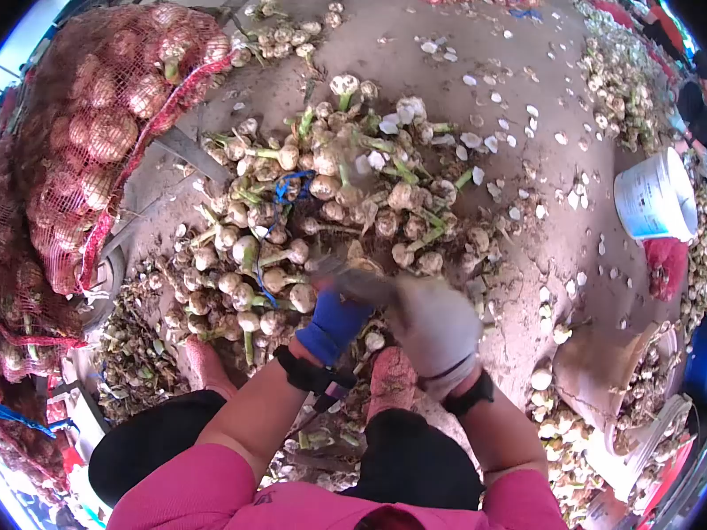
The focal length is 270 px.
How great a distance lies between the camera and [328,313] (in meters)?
0.332

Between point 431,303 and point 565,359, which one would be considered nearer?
point 431,303

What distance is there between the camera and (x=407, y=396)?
0.486 metres

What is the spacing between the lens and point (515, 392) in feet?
1.700

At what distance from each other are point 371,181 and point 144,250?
0.640 meters

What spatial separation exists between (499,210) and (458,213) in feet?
0.339

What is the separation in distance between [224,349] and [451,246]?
0.564 m

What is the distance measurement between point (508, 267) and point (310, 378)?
18.90 inches

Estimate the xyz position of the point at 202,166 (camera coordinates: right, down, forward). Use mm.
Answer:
(-297, -198, 451)

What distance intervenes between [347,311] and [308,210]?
0.316m

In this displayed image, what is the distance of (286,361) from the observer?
306mm

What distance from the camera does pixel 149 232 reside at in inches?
23.72

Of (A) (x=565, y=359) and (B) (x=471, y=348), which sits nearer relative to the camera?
(B) (x=471, y=348)

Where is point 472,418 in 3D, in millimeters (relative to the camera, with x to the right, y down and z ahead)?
(140, 177, 257)

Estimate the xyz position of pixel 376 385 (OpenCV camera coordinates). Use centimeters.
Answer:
(4.7, 24.1, 50.6)

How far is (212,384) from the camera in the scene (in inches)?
19.67

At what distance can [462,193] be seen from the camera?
529mm

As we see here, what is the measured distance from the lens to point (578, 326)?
0.491 meters

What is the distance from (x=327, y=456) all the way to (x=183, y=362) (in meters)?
0.444

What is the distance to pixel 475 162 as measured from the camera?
0.549 metres
